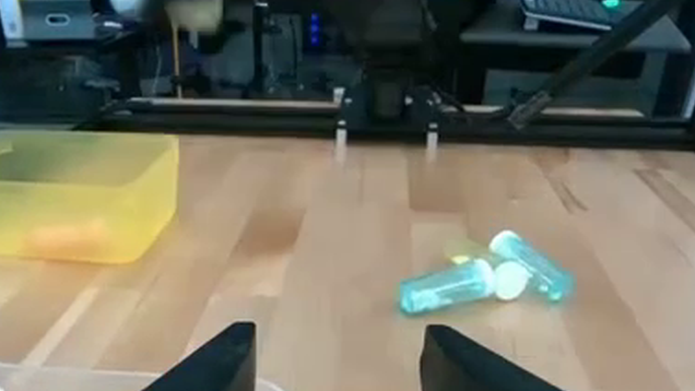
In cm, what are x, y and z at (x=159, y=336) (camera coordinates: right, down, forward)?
(-12.8, 9.5, 38.8)

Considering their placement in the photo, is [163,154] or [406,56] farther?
[406,56]

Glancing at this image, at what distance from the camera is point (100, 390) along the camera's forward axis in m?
0.336

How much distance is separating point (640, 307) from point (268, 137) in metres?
0.518

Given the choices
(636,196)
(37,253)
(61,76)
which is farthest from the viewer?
(61,76)

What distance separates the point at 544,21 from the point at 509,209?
75.2cm

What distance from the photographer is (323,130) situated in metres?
0.816

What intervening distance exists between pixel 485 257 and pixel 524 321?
5.9 centimetres

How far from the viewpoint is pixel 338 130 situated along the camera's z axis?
2.613 ft

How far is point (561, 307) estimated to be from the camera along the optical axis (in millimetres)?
445

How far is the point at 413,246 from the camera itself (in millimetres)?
531

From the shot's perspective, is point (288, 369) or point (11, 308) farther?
point (11, 308)

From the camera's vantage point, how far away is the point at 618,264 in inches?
20.13

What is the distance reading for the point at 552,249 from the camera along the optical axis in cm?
53.2

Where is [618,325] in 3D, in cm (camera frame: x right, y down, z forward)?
(18.6, 9.1, 42.5)

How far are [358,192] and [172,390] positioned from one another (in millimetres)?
569

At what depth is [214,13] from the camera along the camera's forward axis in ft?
1.109

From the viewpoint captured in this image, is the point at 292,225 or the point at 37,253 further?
the point at 292,225

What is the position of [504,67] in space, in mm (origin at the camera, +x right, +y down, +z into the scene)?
(306, -251, 1248)

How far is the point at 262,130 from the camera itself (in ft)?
2.702

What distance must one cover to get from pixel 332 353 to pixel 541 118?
568 millimetres

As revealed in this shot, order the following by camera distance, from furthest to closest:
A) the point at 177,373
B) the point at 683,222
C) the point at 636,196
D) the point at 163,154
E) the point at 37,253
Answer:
the point at 636,196
the point at 683,222
the point at 163,154
the point at 37,253
the point at 177,373

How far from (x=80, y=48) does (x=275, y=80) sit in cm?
133.1
